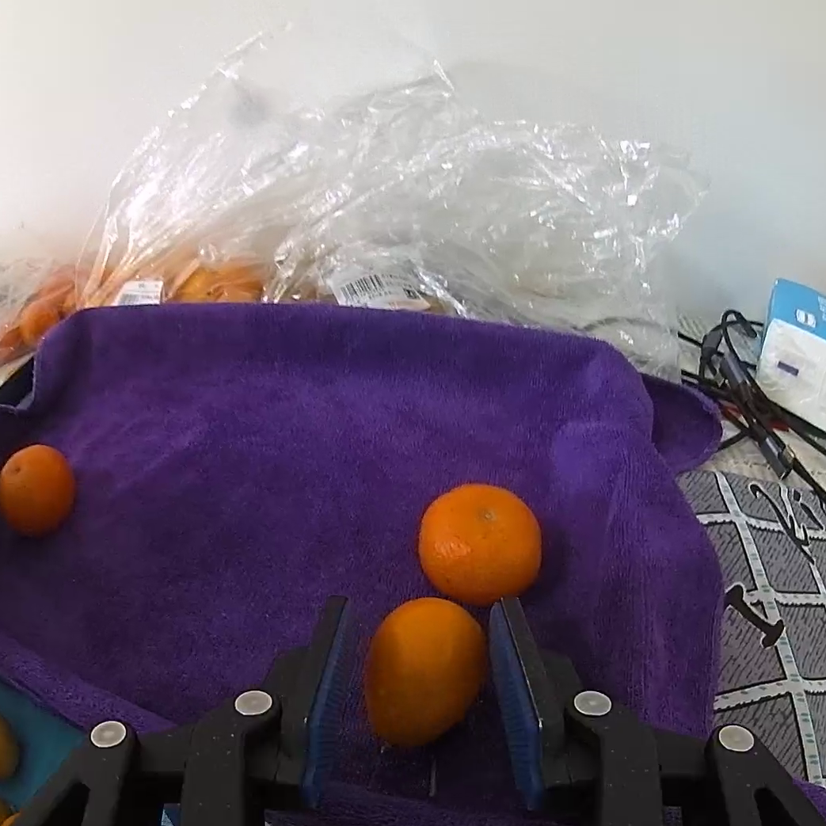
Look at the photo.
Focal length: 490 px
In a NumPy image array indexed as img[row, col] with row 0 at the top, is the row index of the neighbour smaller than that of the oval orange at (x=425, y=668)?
yes
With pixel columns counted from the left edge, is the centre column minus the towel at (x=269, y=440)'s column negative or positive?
positive
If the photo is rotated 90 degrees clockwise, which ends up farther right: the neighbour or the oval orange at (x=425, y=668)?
the neighbour
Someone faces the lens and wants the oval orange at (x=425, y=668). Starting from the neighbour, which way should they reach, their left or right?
left
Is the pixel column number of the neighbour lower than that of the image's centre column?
yes
